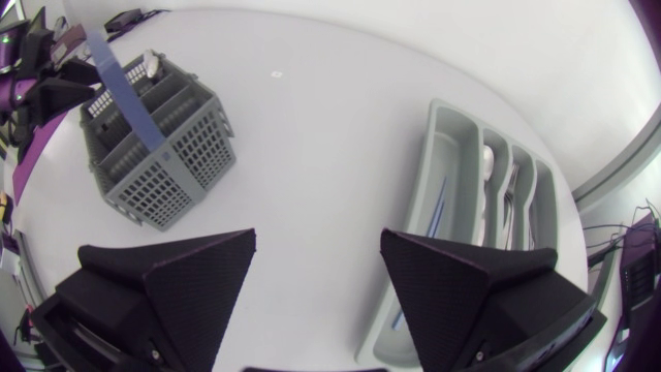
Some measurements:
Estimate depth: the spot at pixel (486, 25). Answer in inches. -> 14.0
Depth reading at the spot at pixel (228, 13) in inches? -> 22.0
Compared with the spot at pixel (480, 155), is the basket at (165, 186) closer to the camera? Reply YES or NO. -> YES
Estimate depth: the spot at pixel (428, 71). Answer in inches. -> 17.6
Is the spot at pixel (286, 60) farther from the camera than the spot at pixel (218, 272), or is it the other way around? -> spot at pixel (286, 60)
